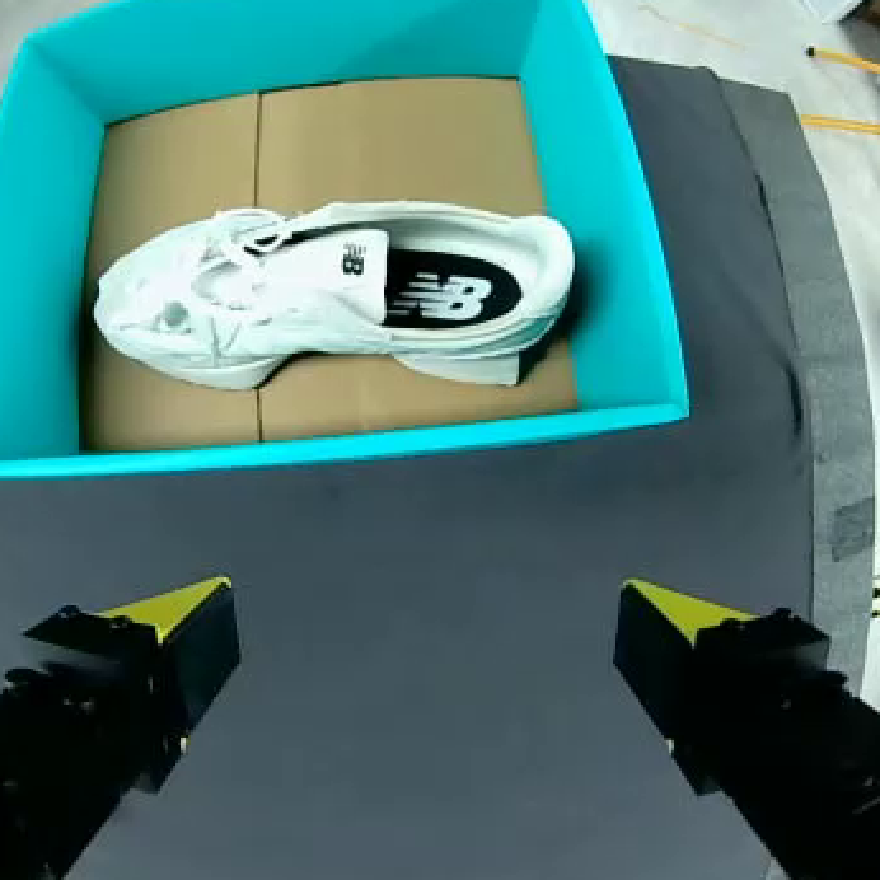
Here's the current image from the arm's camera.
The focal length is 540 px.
Which sits closer to the camera, the shoe seen at (441, 288) or the shoebox seen at (420, 72), in this frame?
Answer: shoe
Please work out how wide the shoe seen at (441, 288) is. I need it in cm.
Answer: 7.6
